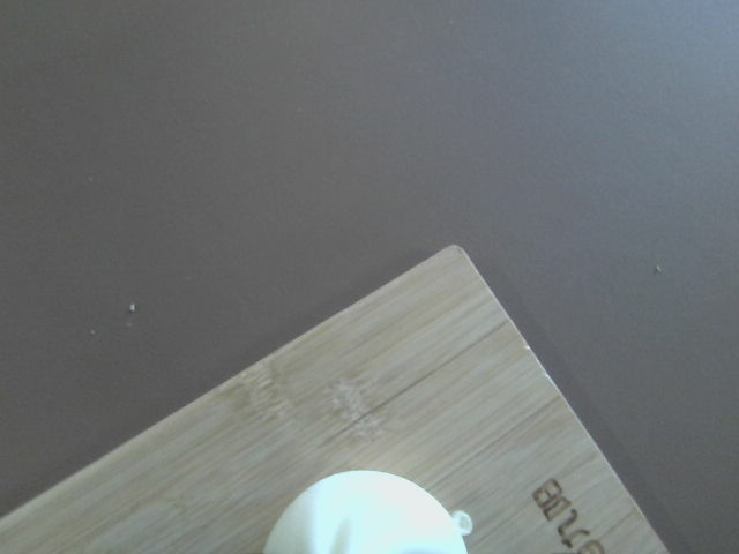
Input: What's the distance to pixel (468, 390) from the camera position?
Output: 18.0cm.
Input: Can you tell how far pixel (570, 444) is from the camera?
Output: 17.9cm.
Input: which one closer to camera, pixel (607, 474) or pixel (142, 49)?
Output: Pixel (607, 474).
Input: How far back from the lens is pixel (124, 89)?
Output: 20.5cm.
